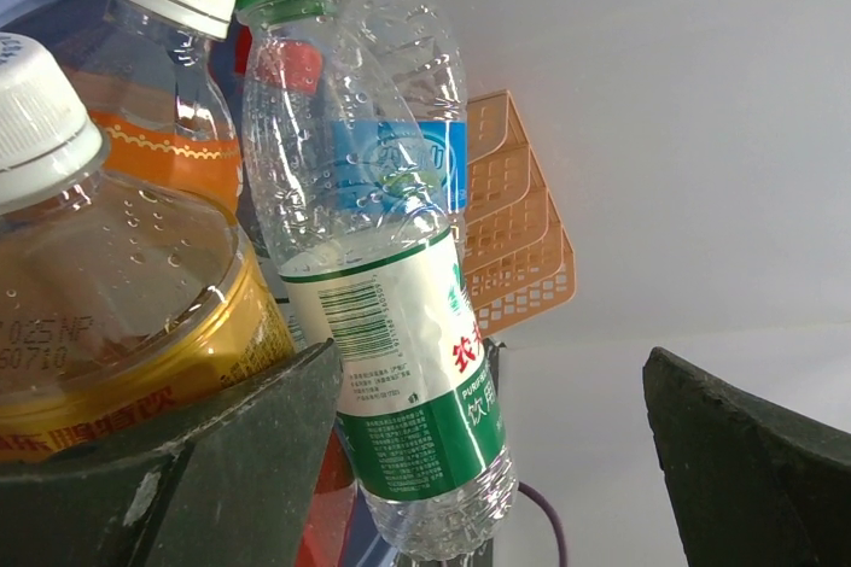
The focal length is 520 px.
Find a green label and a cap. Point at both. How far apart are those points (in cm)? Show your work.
Green label: pixel (421, 449), depth ~ 18.8 cm
Cap: pixel (48, 139), depth ~ 8.5 cm
Difference in the image plane ~ 9.6 cm
Depth difference = 18.8 - 8.5 = 10.3 cm
Total distance = sqrt(difference in the image plane**2 + depth difference**2) = sqrt(9.6**2 + 10.3**2) = 14.1 cm
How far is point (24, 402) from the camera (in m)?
0.089
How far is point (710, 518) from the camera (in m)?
0.098
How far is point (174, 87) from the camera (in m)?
0.144
